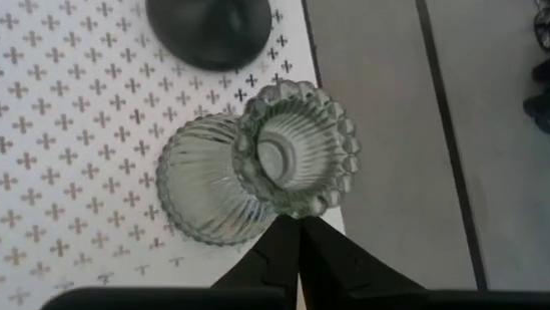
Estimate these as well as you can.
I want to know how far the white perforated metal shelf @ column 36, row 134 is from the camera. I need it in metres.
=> 0.140 m
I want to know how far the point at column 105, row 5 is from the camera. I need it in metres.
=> 0.161 m
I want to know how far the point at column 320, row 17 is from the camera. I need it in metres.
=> 1.369 m
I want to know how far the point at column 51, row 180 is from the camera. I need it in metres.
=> 0.139 m
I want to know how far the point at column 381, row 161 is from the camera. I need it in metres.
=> 1.371 m
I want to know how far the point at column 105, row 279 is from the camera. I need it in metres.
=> 0.141 m
